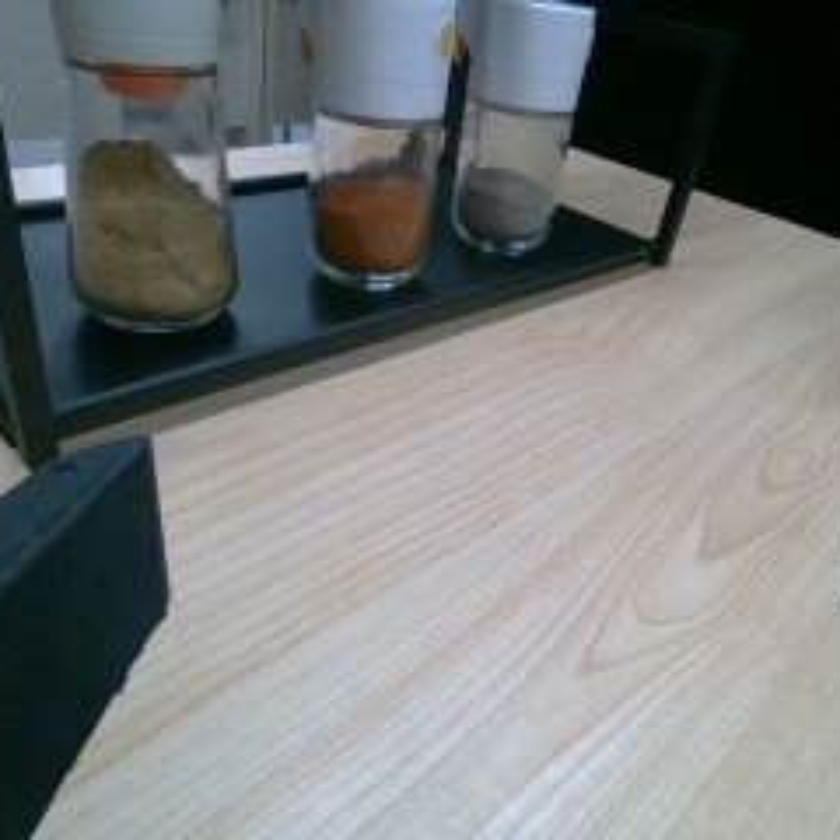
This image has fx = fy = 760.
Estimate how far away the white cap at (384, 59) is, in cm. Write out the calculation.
Physical size ≈ 6.9 cm
Edge pixels: (306, 59), (449, 59)
Size in pixels = 449 − 306 = 143 px
Depth = focal length × physical size / size in pixels = 760 × 6.9 / 143 = 36.7 cm
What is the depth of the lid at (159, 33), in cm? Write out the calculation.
Physical size ≈ 5.7 cm
Edge pixels: (57, 33), (218, 33)
Size in pixels = 218 − 57 = 161 px
Depth = focal length × physical size / size in pixels = 760 × 5.7 / 161 = 26.9 cm
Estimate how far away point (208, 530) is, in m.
0.259
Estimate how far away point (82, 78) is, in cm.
28.5
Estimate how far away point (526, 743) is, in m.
0.206
